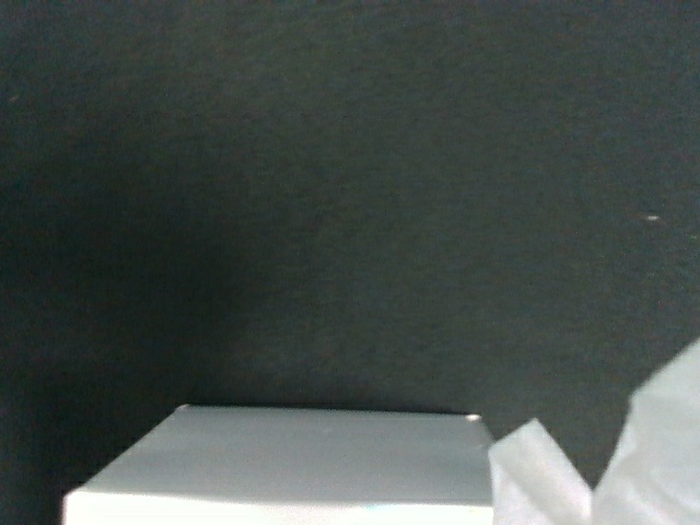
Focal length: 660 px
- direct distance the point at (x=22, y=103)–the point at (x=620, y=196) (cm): 23.2
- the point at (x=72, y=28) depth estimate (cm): 25.8
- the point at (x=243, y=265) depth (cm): 25.7
